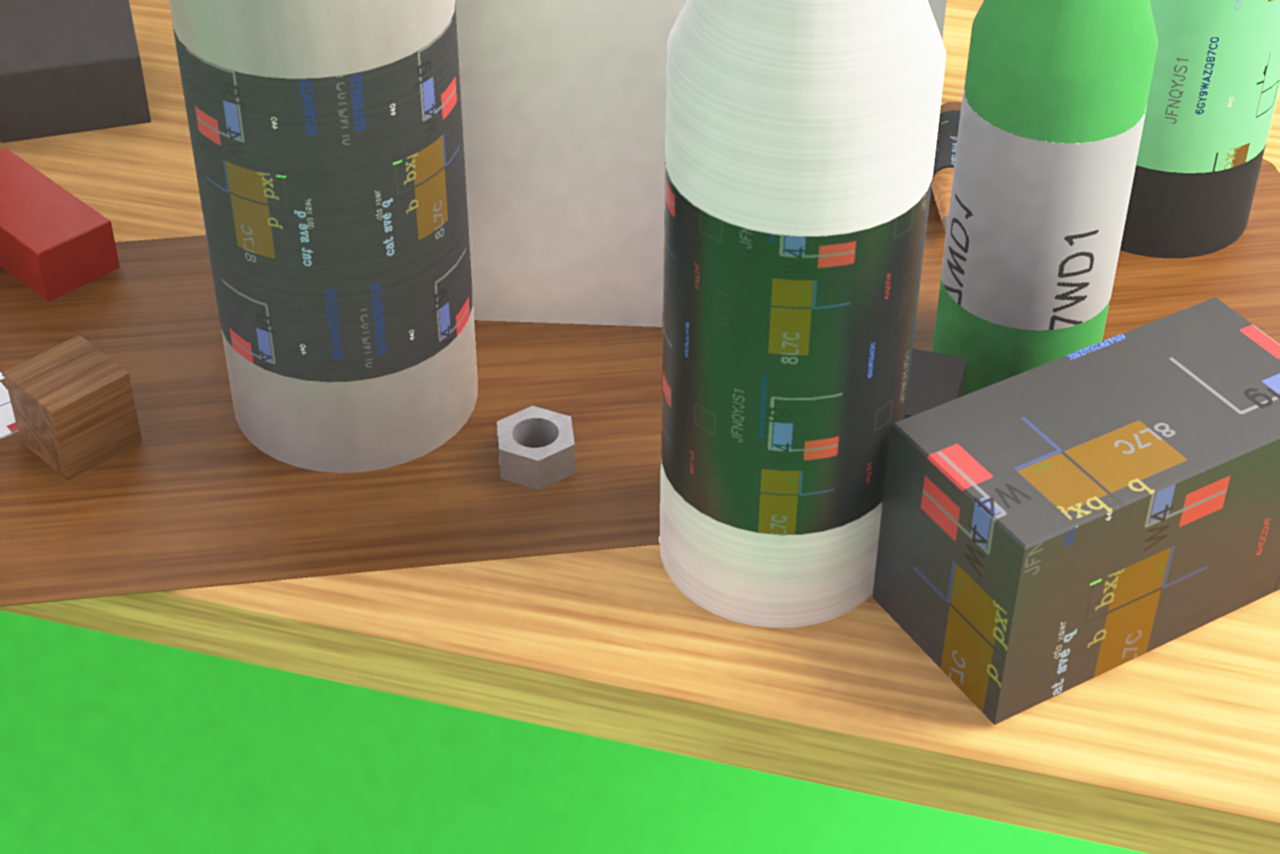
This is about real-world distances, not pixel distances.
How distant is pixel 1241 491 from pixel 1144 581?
0.130 ft

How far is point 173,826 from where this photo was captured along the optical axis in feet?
4.461

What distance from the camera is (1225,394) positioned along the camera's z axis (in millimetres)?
617

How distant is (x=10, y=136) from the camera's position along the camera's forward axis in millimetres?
863

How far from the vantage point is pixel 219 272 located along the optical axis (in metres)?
0.670

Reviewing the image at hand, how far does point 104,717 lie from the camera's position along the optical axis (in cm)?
143.4

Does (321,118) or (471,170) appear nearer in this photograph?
(321,118)

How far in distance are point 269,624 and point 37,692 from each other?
0.867m

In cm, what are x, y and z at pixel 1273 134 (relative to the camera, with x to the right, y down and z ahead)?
(27.4, -12.6, 87.5)

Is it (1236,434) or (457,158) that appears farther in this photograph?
(457,158)

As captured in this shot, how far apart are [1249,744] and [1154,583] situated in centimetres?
5.5

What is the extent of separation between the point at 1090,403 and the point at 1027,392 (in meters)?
0.019

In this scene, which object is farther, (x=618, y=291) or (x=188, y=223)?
(x=188, y=223)

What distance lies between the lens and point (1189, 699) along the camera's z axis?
62.1cm

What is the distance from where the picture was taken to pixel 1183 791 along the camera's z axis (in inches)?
23.36

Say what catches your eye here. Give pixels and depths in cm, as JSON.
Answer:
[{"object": "nut", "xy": [536, 447], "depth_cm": 71.1}, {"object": "block", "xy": [50, 232], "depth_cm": 77.2}]

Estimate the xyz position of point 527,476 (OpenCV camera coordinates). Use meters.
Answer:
(-0.038, 0.017, 0.691)

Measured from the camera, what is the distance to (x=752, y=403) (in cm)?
58.7
